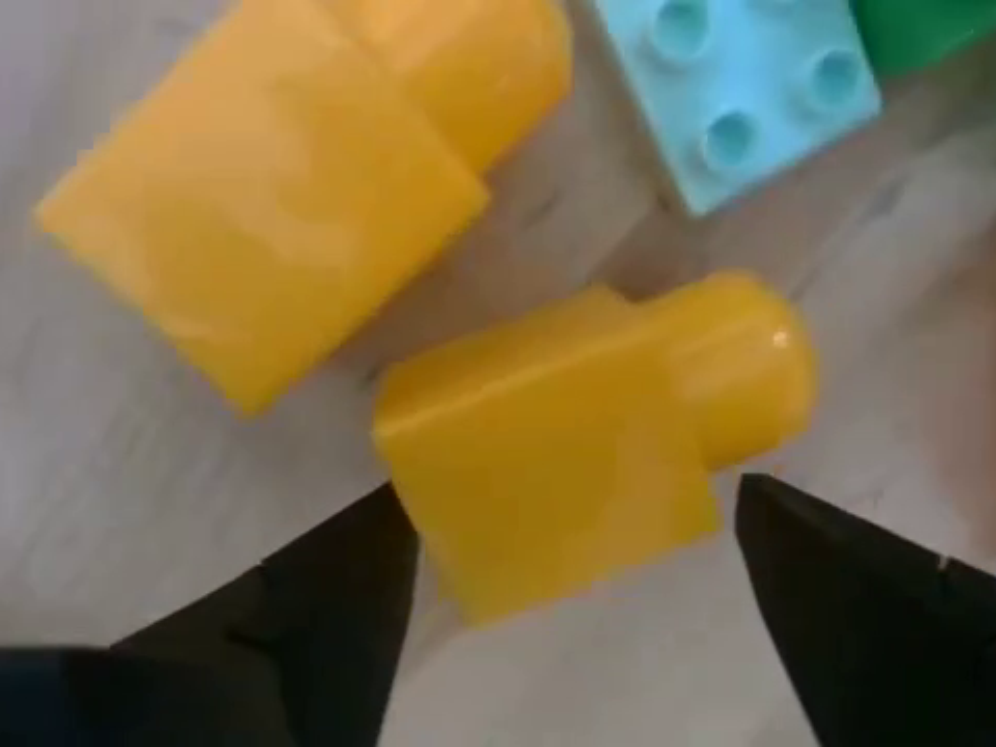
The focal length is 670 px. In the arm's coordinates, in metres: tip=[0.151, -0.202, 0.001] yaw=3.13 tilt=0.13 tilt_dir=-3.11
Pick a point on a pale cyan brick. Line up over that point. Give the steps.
Pale cyan brick: pixel (737, 84)
Where the gripper would land: (575, 497)
Gap right in the image ~ 0.025 m
Gap up in the image ~ 0.062 m
Image right, in the arm's axes = (cos(yaw), sin(yaw)) = (cos(3.13), sin(3.13)) = (-1.000, 0.012)
Image up, in the arm's axes = (-sin(yaw), cos(yaw)) = (-0.012, -1.000)
Move = gap right * image right + gap up * image up = 0.025 * (-1.000, 0.012) + 0.062 * (-0.012, -1.000) = (-0.026, -0.062) m
Goal = tip + move = (0.151, -0.202) + (-0.026, -0.062) = (0.125, -0.264) m
Distance to move = sqrt((-0.026)**2 + (-0.062)**2) = 0.067 m
Lined up to begin with (within 0.02 m)? 0.067 >= 0.02, so no
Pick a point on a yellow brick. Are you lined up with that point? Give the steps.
Yellow brick: pixel (582, 436)
Where the gripper would land: (575, 497)
Gap right in the image ~ -0.004 m
Gap up in the image ~ 0.019 m
Image right, in the arm's axes = (cos(yaw), sin(yaw)) = (cos(3.13), sin(3.13)) = (-1.000, 0.012)
Image up, in the arm's axes = (-sin(yaw), cos(yaw)) = (-0.012, -1.000)
Move = gap right * image right + gap up * image up = -0.004 * (-1.000, 0.012) + 0.019 * (-0.012, -1.000) = (0.004, -0.019) m
Goal = tip + move = (0.151, -0.202) + (0.004, -0.019) = (0.155, -0.221) m
Distance to move = sqrt(0.004**2 + (-0.019)**2) = 0.019 m
Lined up (within 0.02 m)? 0.019 < 0.02, so yes
